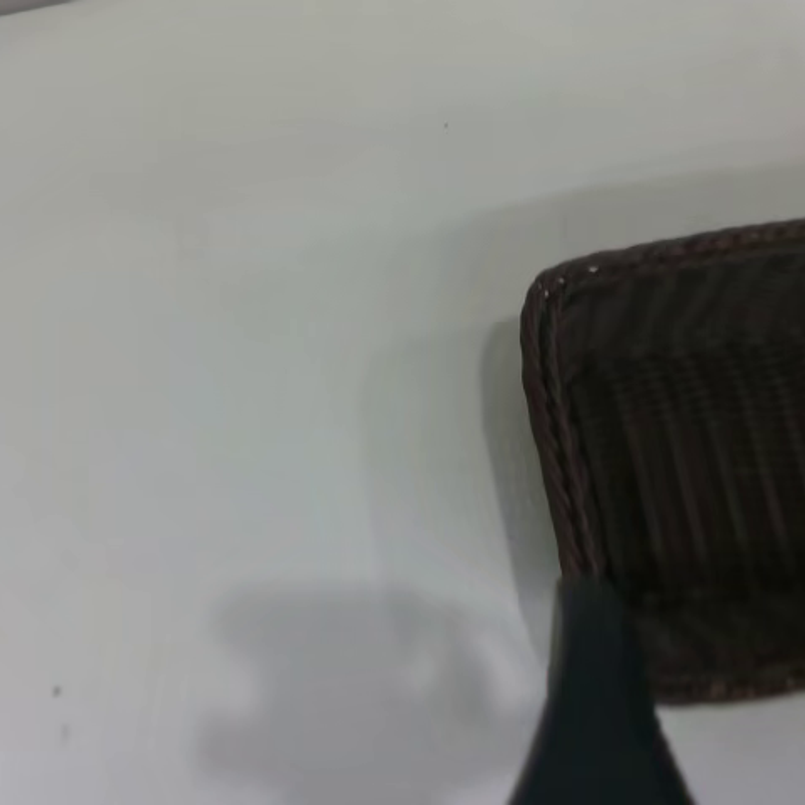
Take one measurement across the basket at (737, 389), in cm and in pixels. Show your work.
Physical span ≈ 19.7 cm
Edge pixels: (725, 230), (794, 687)
Apparent span = √((794 - 725)² + (687 - 230)²) = 462 px
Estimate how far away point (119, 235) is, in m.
0.56
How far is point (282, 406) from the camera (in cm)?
54.6
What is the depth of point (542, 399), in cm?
44.5
